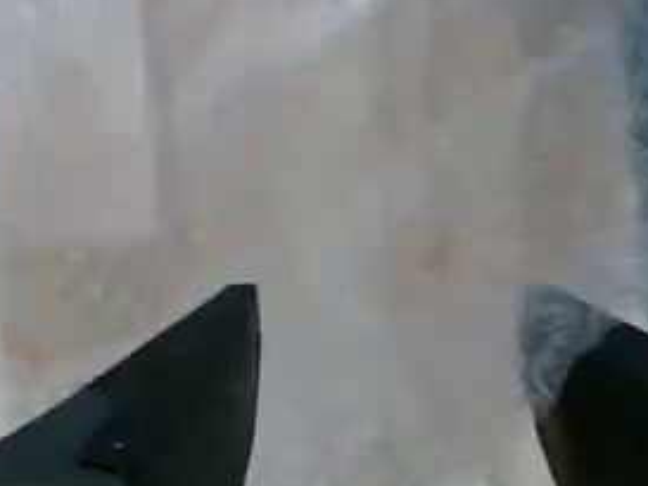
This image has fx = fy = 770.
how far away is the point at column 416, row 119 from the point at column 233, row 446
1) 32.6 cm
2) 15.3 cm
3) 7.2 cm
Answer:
2
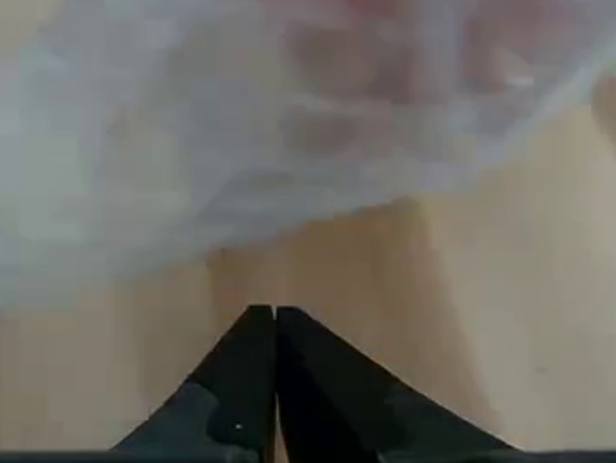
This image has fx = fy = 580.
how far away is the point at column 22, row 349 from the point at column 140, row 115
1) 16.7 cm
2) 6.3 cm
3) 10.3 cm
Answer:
2
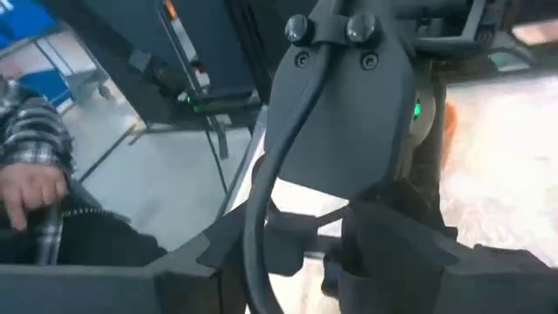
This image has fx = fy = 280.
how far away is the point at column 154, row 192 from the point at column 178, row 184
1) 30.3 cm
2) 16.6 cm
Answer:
2
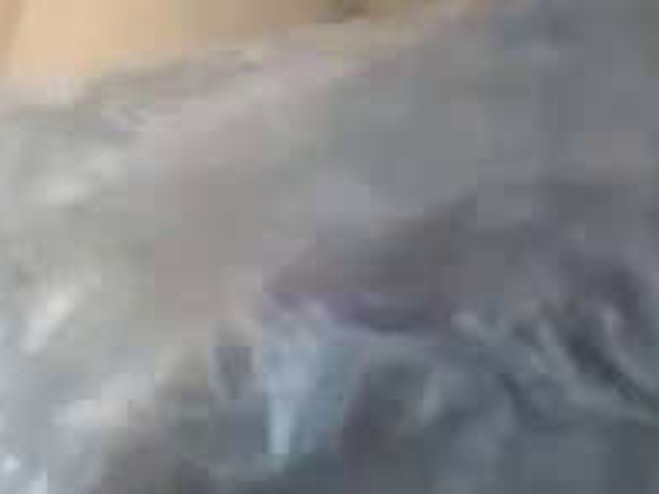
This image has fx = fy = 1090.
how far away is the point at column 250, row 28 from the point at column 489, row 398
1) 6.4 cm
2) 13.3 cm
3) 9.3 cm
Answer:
2
